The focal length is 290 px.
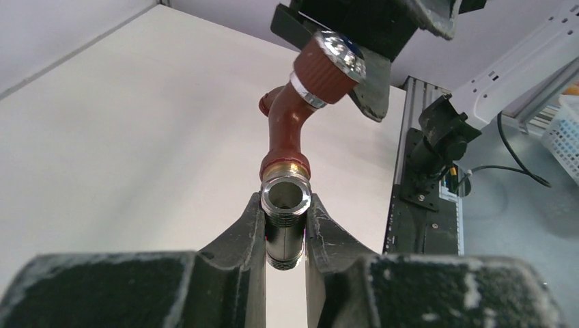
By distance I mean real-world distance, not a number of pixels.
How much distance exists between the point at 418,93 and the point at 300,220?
0.725 meters

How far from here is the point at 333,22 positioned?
0.751 feet

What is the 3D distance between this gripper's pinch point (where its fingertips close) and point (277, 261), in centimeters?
3.0

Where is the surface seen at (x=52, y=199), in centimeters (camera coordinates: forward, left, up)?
(42.0, 34.5, -5.0)

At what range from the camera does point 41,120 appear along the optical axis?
50.2 centimetres

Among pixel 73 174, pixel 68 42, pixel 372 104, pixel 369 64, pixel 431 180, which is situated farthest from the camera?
pixel 68 42

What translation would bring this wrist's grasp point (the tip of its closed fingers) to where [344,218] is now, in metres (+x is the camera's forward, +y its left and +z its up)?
(0.337, -0.090, -0.071)

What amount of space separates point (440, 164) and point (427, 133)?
69 mm

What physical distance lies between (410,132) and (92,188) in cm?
59.9

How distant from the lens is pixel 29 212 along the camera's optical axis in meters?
0.404

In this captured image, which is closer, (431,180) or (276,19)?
(276,19)

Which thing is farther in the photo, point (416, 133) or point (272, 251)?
point (416, 133)

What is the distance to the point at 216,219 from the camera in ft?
1.461

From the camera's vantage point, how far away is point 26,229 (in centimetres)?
39.1

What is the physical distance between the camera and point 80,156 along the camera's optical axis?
1.548ft

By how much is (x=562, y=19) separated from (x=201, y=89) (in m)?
0.588

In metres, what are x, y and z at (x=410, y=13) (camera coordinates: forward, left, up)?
(0.147, -0.060, 0.076)

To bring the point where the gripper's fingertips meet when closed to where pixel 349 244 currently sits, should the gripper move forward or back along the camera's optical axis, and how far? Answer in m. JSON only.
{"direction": "back", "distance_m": 0.067}

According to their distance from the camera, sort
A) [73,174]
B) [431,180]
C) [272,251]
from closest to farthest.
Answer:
[272,251] → [73,174] → [431,180]

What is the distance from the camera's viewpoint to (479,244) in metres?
0.495

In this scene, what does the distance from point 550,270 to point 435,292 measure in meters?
0.641

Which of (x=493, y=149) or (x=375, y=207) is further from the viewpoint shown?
(x=493, y=149)

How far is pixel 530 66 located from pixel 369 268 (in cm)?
49.4

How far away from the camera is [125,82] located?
59.4 centimetres

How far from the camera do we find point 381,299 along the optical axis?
0.032m

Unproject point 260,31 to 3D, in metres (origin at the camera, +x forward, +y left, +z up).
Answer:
(0.822, 0.086, 0.375)

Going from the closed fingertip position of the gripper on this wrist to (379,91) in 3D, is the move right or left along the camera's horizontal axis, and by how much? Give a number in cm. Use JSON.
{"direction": "right", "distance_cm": 6.2}
